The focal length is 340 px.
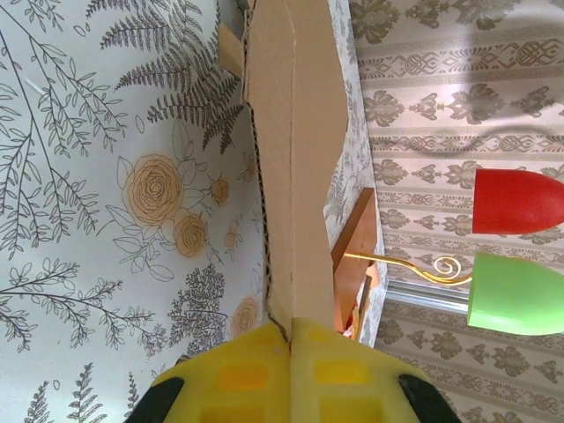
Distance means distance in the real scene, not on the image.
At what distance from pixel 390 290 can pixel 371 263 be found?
372 mm

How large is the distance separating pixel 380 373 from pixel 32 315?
0.143 m

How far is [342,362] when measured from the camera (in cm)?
7.1

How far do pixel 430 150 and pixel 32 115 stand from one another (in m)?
0.573

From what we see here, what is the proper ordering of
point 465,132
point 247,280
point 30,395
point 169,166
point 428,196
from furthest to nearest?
point 428,196, point 465,132, point 247,280, point 169,166, point 30,395

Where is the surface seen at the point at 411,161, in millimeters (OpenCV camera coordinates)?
(227, -91, 617)

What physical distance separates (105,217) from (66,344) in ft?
0.195

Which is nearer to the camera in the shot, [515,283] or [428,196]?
[515,283]

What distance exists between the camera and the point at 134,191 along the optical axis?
177mm

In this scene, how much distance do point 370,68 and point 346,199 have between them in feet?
0.654

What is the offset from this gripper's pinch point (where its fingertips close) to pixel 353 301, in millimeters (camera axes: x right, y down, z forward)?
(105, 106, 441)

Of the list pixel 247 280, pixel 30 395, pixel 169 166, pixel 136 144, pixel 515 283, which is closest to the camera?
pixel 30 395

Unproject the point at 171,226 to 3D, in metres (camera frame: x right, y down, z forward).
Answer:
(-0.067, 0.008, 0.203)

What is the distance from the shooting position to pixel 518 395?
28.35 inches

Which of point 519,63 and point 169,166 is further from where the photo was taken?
point 519,63

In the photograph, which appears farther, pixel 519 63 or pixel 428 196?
pixel 428 196

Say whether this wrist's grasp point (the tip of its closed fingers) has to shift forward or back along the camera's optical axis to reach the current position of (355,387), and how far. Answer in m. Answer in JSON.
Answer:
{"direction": "back", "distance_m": 0.033}

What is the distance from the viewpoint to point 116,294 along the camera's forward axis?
174mm

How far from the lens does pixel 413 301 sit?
91.5cm

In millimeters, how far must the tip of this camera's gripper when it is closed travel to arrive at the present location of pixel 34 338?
117

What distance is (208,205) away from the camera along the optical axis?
23.1 centimetres

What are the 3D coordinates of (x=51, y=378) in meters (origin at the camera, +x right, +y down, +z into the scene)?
(-0.102, 0.073, 0.148)

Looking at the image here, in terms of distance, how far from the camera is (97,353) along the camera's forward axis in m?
0.167

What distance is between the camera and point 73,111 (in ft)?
0.478

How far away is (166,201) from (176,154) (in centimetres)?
2.8

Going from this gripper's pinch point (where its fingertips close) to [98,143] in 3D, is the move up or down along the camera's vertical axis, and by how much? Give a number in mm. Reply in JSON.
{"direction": "up", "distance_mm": 66}

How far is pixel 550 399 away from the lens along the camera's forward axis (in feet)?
2.301
